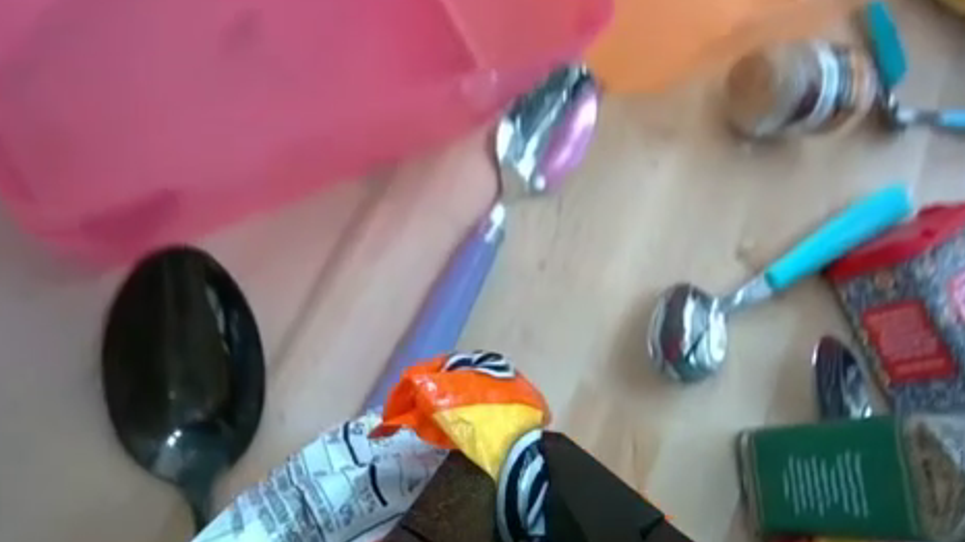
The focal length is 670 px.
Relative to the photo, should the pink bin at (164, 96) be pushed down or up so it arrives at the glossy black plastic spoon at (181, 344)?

down

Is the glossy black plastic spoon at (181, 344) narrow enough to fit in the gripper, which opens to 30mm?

no

